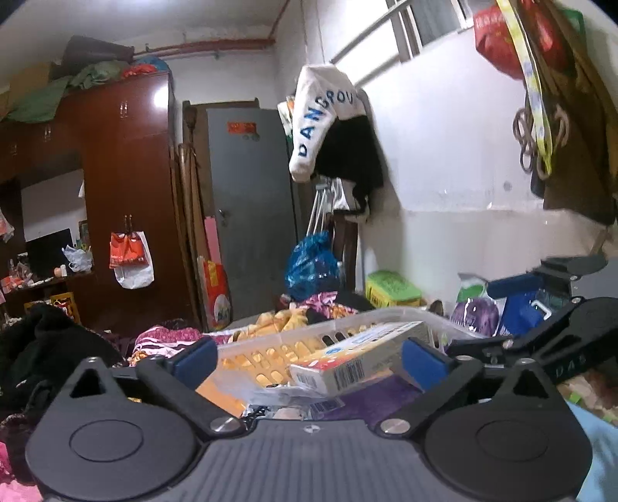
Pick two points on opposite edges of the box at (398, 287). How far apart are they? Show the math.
True size ≈ 23.6 cm
Opposite edges: (366, 289), (417, 287)
Size in the image = √((417 − 366)² + (289 − 287)²) = 51 px
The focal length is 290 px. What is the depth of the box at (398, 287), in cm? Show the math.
Distance from the camera = focal length × true size / size in the image = 290 × 23.6 / 51 = 134.2 cm
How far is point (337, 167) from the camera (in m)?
1.218
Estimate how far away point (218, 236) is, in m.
2.488
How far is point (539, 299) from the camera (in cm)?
60.8
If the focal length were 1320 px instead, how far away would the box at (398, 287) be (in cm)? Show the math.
Distance from the camera = focal length × true size / size in the image = 1320 × 23.6 / 51 = 610.8 cm
